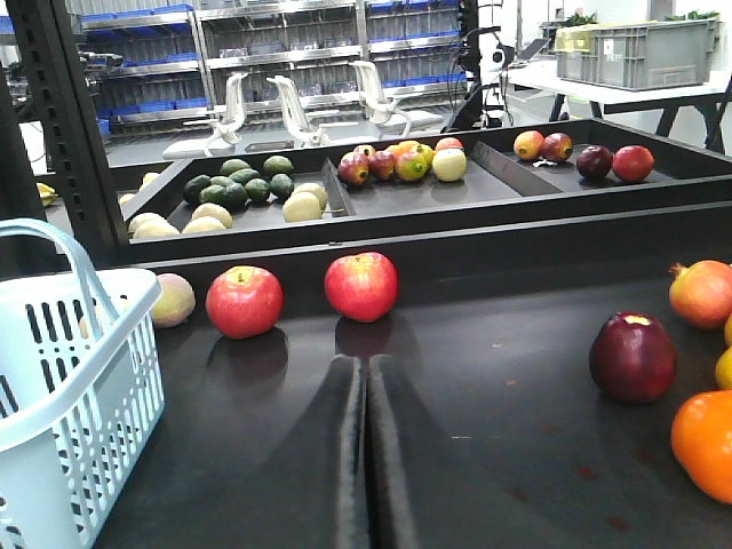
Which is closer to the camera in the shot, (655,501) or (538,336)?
(655,501)

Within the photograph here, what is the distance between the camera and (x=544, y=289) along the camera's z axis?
80.3 cm

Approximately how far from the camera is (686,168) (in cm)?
118.4

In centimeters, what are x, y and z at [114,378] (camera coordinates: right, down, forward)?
(-20.8, 10.1, 47.9)

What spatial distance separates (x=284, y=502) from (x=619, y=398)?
543 mm

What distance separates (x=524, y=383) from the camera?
0.60 metres

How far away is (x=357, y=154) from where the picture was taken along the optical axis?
1.45 metres

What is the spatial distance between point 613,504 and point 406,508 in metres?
0.45

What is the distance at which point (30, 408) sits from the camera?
1.171 feet

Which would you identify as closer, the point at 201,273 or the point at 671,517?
the point at 671,517

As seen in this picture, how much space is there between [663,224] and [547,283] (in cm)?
20.7

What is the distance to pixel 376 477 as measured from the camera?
95mm

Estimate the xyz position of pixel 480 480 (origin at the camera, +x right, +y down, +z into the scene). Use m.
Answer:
(0.016, 0.029, 0.075)

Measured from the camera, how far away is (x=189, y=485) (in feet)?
1.65

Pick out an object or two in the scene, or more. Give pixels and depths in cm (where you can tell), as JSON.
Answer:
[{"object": "basket", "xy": [68, 379]}, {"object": "dark red apple", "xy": [633, 357], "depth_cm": 51.7}]

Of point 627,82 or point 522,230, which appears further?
point 627,82

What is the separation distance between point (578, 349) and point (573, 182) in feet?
2.42

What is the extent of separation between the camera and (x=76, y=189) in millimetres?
826
